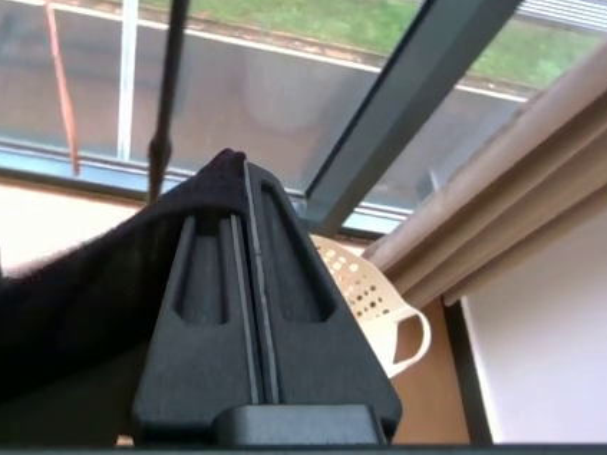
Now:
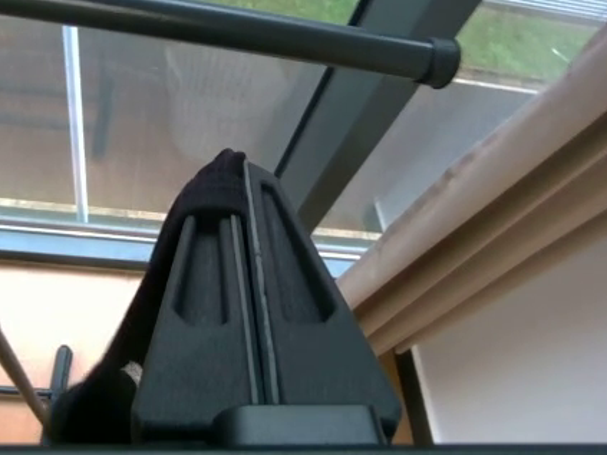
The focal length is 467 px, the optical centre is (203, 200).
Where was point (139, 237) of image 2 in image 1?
hidden
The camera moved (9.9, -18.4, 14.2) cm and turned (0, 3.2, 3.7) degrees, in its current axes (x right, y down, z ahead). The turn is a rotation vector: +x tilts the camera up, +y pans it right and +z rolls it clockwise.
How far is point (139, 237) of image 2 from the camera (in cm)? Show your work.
In image 1: hidden, so can't triangulate
Estimated depth ≈ 127.9 cm
